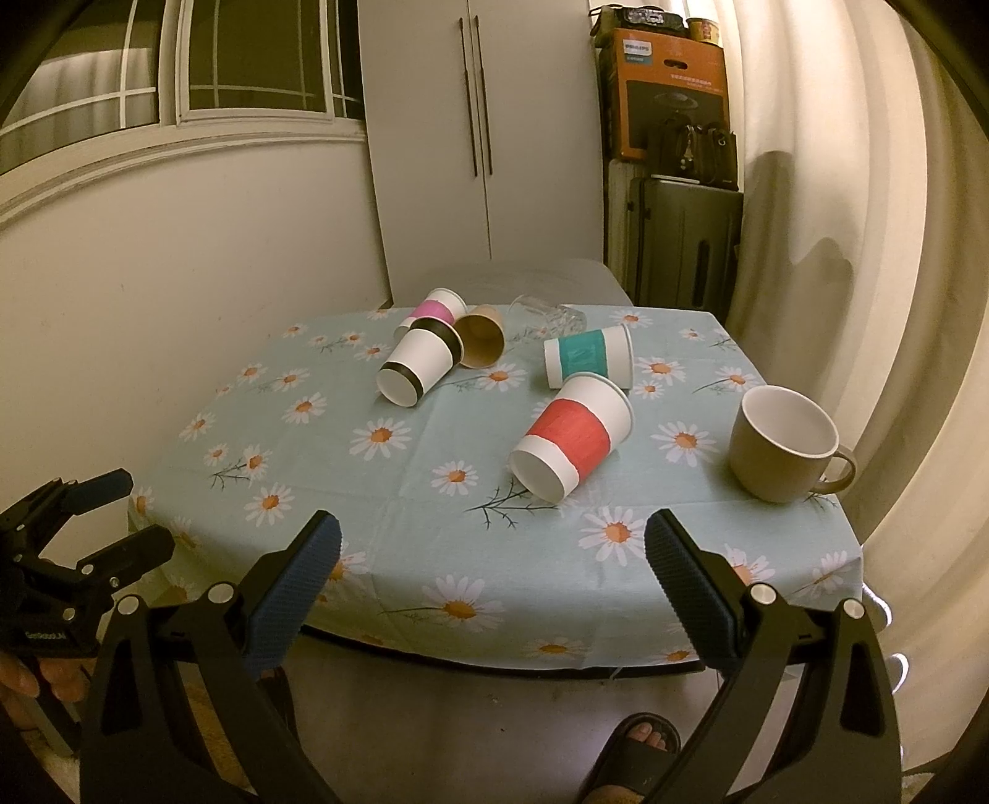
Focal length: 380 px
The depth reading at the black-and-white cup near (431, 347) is 41 centimetres.
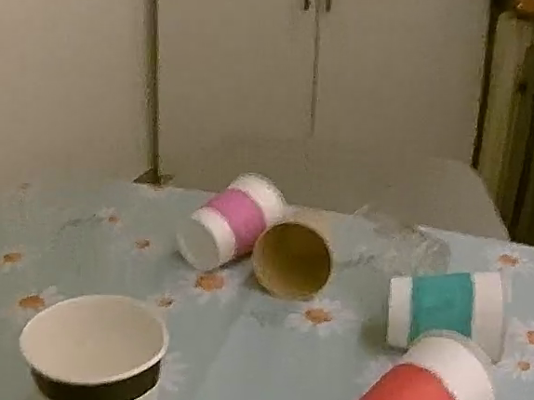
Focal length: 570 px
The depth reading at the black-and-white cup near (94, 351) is 28 centimetres.
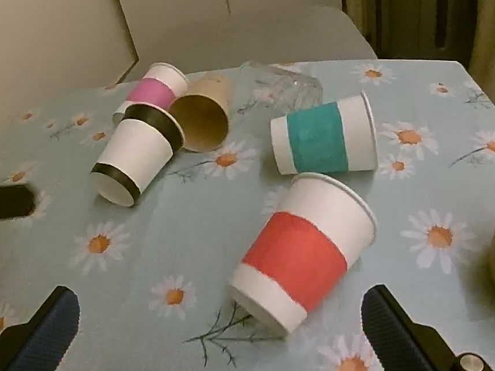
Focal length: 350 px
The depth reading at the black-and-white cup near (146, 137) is 34 centimetres.
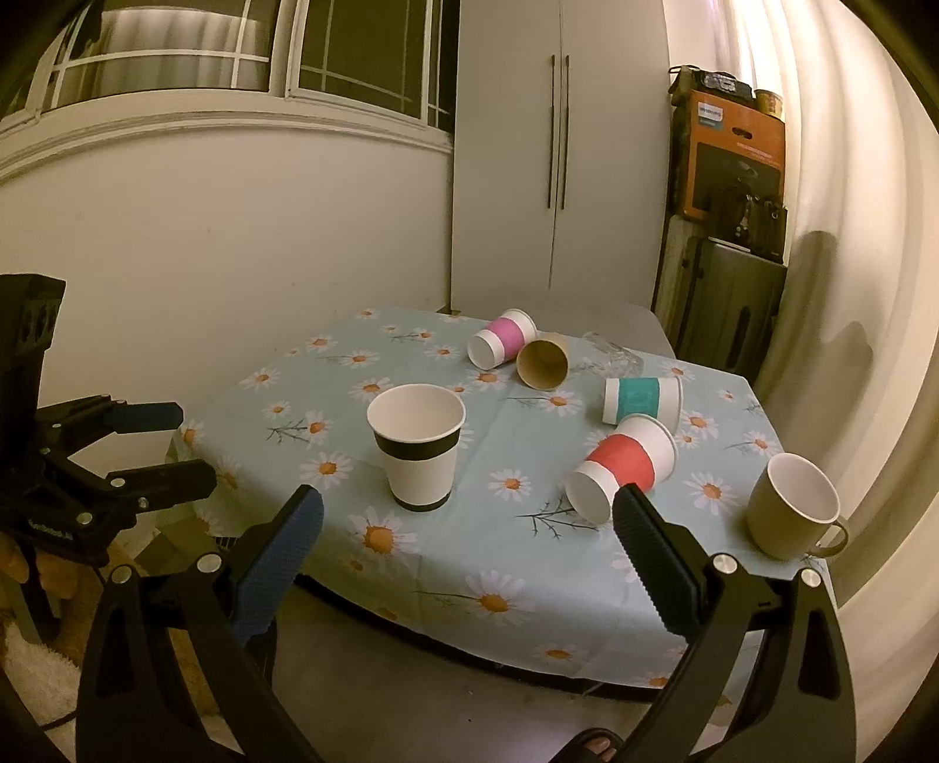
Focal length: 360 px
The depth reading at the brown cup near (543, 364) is 47 centimetres.
